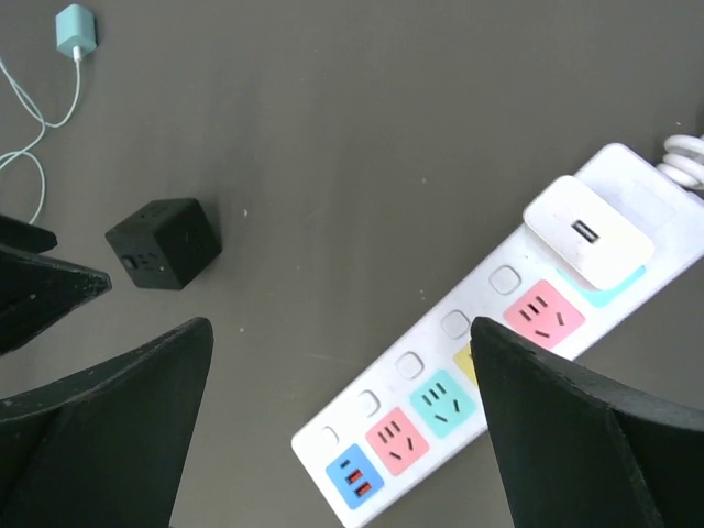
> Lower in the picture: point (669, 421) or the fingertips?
Point (669, 421)
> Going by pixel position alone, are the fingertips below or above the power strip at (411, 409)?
Above
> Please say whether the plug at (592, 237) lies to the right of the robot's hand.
Yes
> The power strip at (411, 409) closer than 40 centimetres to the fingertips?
Yes
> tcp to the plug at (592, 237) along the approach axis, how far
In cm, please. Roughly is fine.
6
